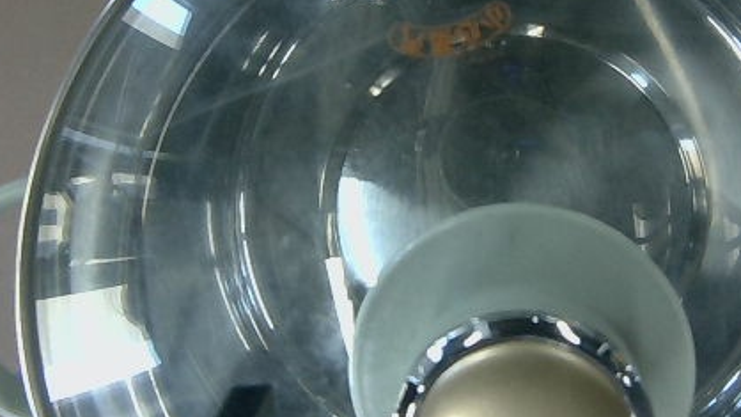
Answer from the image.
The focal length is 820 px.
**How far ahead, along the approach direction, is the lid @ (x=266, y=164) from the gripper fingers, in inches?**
About 3.9 in along the axis.

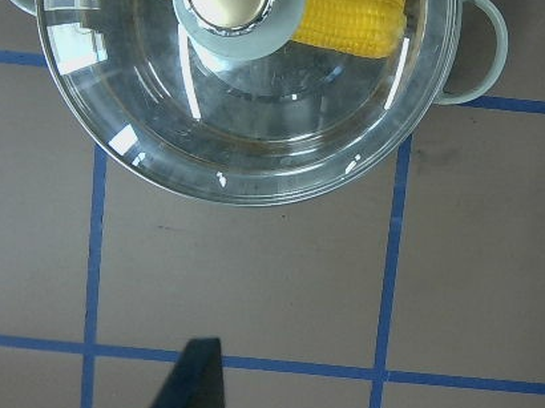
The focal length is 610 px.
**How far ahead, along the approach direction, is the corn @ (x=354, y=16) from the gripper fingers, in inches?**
About 9.5 in along the axis.

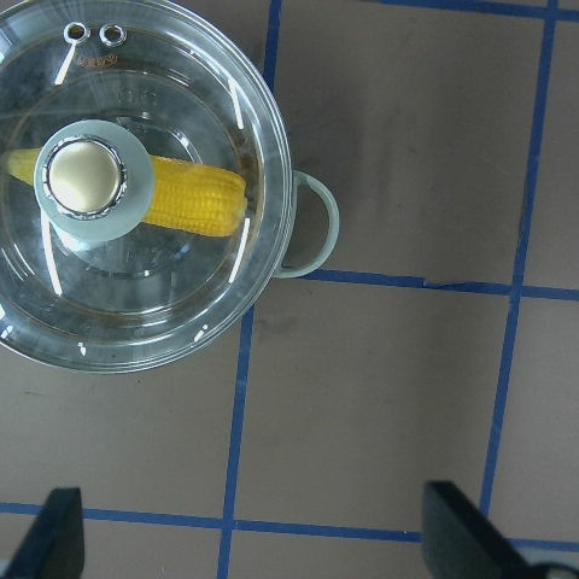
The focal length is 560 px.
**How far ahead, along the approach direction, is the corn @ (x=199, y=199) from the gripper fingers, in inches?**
About 9.5 in along the axis.

